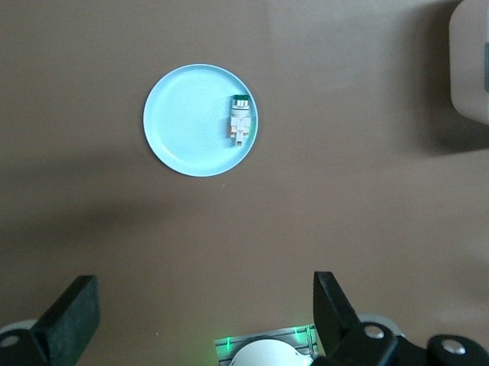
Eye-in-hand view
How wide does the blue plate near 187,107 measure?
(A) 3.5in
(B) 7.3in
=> B
